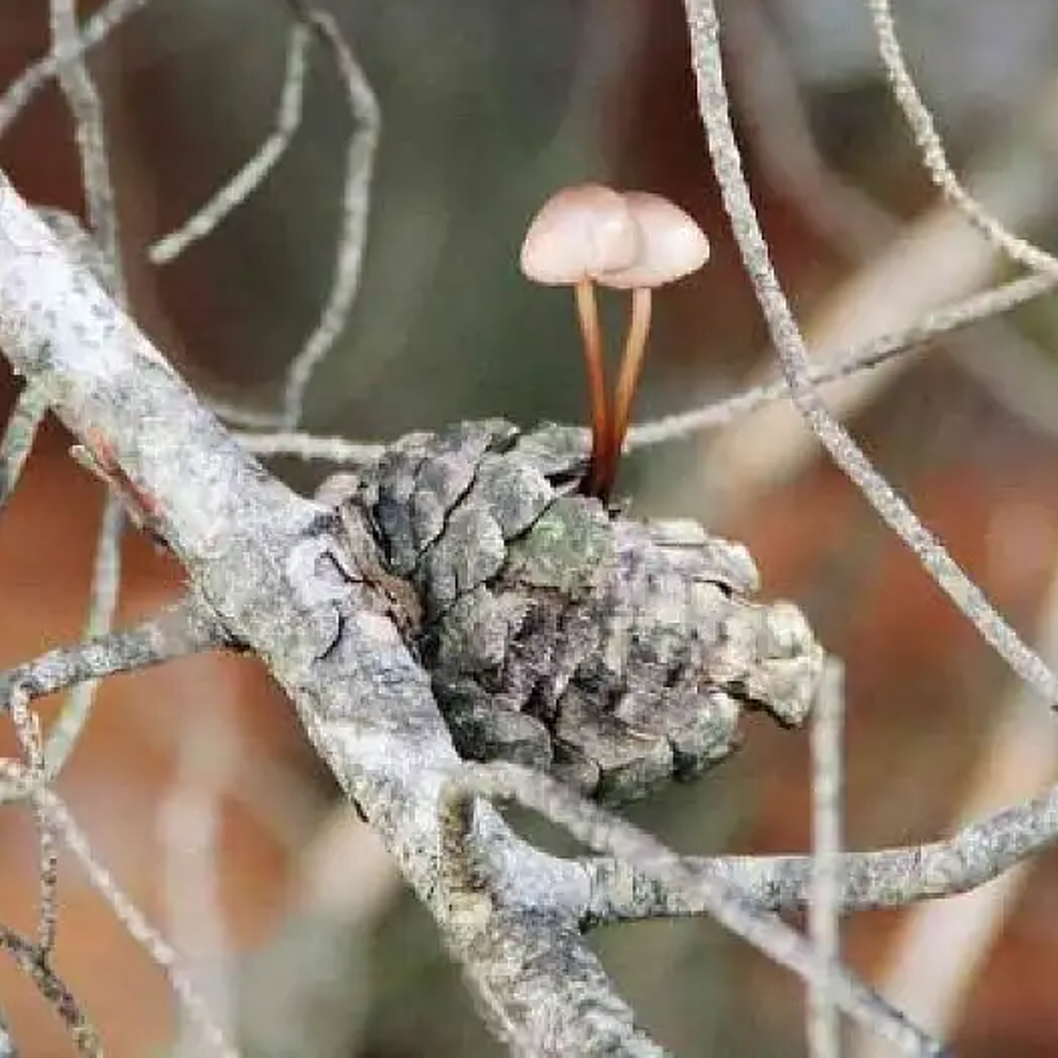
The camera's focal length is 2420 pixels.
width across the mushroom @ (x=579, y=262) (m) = 0.011
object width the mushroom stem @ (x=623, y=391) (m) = 0.002
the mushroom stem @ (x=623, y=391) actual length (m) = 0.022
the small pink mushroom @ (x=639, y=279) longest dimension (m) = 0.031
